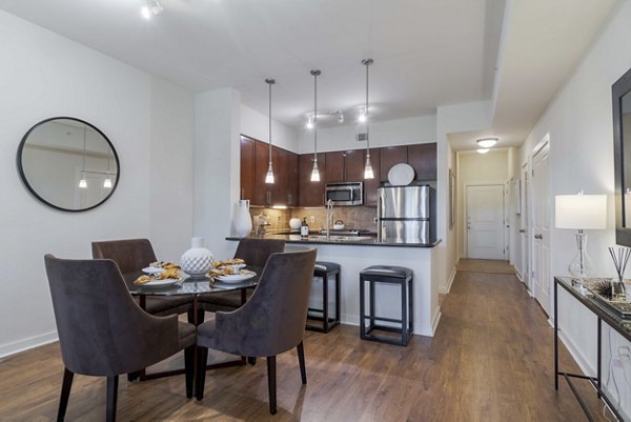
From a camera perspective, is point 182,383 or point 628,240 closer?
point 628,240

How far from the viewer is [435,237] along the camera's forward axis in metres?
5.26

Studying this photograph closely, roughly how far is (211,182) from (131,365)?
296 cm

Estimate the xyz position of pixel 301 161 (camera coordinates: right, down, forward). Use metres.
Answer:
(-0.27, -0.95, 6.51)

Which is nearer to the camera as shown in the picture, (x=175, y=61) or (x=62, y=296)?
(x=62, y=296)

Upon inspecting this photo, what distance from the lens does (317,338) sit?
3.23 m

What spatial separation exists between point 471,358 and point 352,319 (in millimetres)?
1233

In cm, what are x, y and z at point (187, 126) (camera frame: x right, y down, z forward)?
(-170, -112, 451)

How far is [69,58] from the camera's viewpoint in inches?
128

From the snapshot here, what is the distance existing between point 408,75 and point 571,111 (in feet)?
5.54

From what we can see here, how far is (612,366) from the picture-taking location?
2.12 meters

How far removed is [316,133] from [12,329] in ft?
15.0

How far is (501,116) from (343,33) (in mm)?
2422

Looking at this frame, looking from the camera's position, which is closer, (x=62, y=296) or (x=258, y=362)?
(x=62, y=296)

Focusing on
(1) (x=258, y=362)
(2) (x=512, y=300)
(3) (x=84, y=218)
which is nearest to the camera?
(1) (x=258, y=362)

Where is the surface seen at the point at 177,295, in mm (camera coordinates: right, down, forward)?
(-787, 479, 1929)

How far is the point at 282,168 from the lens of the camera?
235 inches

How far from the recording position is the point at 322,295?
375 cm

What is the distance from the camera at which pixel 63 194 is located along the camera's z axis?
318 cm

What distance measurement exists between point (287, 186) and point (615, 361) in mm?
4853

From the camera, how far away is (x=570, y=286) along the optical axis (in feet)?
6.84

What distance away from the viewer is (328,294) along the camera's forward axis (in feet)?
12.2

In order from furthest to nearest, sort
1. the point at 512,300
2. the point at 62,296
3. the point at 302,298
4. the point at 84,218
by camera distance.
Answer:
1. the point at 512,300
2. the point at 84,218
3. the point at 302,298
4. the point at 62,296
